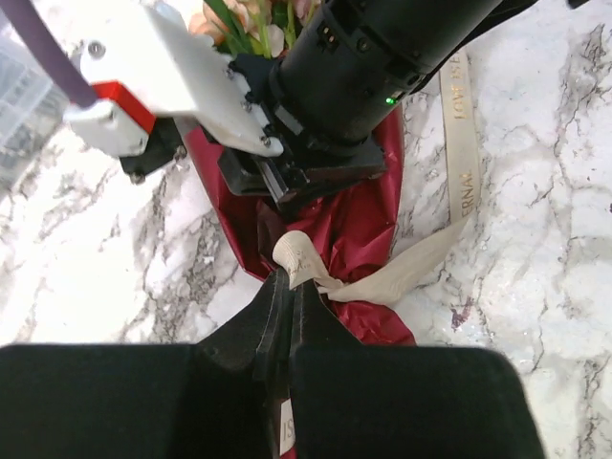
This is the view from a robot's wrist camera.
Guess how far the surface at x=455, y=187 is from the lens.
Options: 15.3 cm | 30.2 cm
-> 30.2 cm
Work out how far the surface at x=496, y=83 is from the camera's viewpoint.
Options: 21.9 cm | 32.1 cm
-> 32.1 cm
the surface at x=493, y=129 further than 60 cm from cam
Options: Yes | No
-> No
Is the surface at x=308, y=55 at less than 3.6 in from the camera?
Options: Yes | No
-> No
